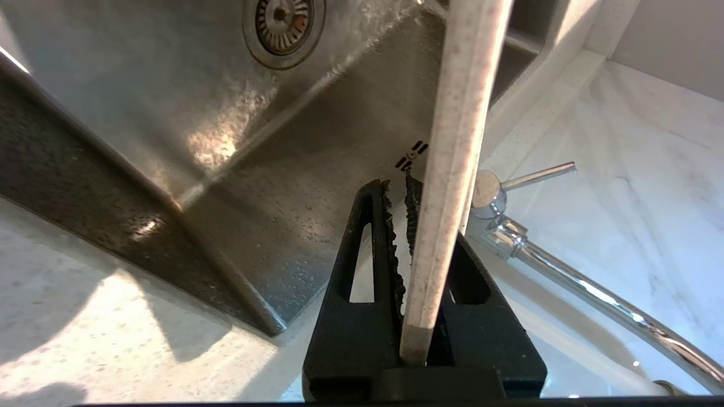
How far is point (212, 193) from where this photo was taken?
439 mm

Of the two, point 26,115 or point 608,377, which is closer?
point 26,115

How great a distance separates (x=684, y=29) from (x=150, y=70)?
70.1 centimetres

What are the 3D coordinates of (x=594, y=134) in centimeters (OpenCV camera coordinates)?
(35.1, -10.5, 54.2)

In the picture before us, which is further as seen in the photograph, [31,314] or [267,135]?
[267,135]

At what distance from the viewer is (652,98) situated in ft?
1.854

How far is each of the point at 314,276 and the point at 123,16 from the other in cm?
28.3

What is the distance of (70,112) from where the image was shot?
0.963 ft

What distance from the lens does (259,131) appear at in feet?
1.501

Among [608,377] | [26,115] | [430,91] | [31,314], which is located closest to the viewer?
[31,314]

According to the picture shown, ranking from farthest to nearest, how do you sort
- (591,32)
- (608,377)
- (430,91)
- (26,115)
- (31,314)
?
(591,32), (430,91), (608,377), (26,115), (31,314)

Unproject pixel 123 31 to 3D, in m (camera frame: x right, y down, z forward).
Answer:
(-0.193, -0.141, 0.294)

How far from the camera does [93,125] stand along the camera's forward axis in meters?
0.311

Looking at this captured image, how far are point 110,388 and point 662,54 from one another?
779mm

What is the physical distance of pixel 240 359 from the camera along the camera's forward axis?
286 millimetres

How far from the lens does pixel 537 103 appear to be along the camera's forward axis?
0.565 m

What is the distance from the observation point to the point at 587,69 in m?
0.598

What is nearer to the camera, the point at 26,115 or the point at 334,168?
the point at 26,115

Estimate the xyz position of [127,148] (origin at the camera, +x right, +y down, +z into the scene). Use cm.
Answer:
(-22.3, -5.4, 34.6)

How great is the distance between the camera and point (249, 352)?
291 millimetres

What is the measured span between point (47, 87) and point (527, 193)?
52.7 centimetres

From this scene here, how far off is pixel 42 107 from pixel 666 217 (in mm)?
674

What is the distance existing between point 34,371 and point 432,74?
48.5 cm
